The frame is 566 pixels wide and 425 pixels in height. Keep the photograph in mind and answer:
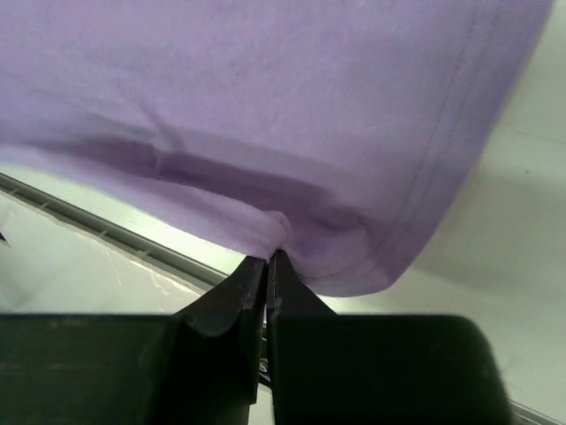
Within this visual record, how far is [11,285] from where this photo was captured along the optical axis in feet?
2.153

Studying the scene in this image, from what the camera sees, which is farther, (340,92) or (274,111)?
(274,111)

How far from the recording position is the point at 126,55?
193 millimetres

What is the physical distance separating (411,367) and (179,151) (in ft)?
0.690

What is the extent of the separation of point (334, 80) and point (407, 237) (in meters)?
0.084

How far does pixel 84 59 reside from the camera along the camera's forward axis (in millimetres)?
210

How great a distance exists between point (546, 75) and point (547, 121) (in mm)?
16

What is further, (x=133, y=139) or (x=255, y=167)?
(x=133, y=139)

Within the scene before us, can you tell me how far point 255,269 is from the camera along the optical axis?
116mm

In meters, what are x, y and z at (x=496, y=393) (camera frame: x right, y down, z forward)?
(0.019, 0.015, 0.030)

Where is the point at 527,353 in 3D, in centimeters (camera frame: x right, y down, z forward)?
(13.4, 7.4, 18.8)

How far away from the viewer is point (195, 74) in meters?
0.179

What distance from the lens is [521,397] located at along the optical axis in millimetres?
210

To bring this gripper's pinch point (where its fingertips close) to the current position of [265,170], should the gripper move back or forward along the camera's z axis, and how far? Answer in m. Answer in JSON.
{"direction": "forward", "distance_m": 0.045}

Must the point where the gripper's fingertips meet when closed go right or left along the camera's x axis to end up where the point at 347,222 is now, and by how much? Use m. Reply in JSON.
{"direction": "right", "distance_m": 0.041}

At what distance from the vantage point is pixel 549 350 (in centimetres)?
17.9

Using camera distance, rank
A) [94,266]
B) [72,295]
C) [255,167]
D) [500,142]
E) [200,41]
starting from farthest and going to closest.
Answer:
[72,295] > [94,266] > [255,167] > [200,41] > [500,142]

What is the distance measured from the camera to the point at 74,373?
0.031 meters

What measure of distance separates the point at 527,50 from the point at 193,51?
141 mm

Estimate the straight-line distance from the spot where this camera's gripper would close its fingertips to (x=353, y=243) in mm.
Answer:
57

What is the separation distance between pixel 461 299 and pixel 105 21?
24.5 centimetres

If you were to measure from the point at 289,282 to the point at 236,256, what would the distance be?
0.163 meters

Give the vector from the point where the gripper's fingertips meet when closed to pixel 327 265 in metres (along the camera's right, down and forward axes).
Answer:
(0.031, 0.009, 0.042)

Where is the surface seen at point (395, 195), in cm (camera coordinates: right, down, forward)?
(5.3, -1.1, 16.4)

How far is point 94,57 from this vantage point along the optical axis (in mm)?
206

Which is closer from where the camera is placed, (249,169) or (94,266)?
(249,169)

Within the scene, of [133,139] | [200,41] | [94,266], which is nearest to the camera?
[200,41]
